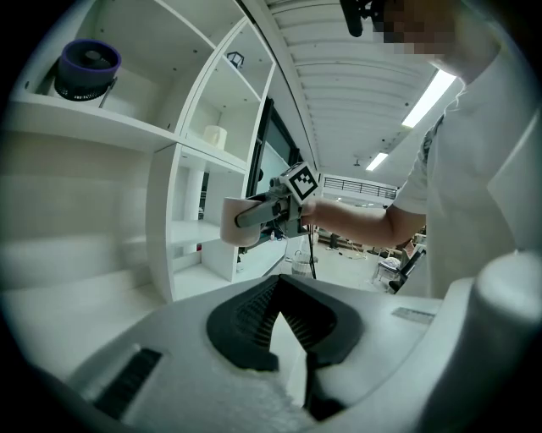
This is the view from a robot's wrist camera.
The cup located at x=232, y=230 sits 23.3 centimeters from the camera.
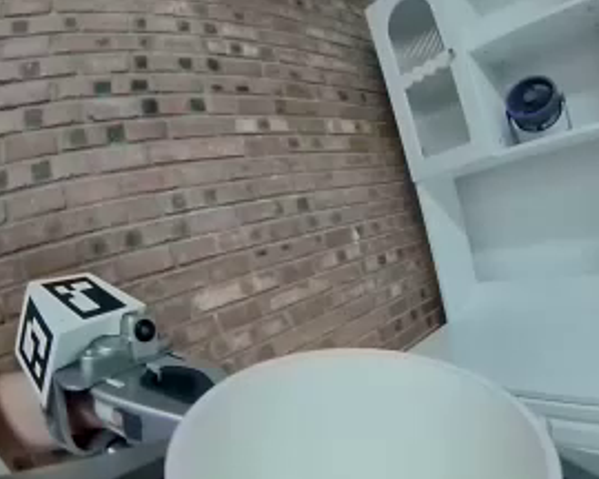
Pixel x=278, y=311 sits 88.1 centimeters from the camera.
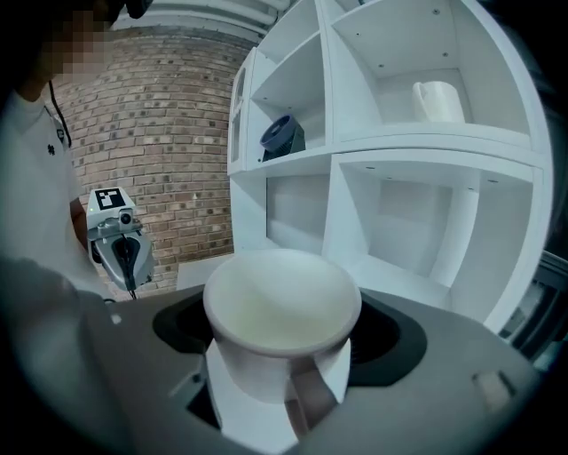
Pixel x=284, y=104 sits 49.0 centimeters from the camera.
